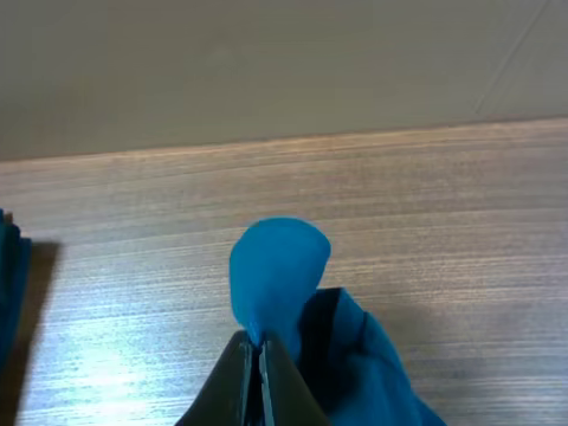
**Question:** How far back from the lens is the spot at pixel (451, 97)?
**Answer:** 14.0 inches

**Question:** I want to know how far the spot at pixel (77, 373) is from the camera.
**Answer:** 11.9 inches

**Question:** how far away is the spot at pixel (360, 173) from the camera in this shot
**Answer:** 14.7 inches

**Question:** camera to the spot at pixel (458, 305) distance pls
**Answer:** 12.2 inches

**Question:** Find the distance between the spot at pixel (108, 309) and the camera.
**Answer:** 12.8 inches

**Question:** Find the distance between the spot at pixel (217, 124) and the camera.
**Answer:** 14.8 inches

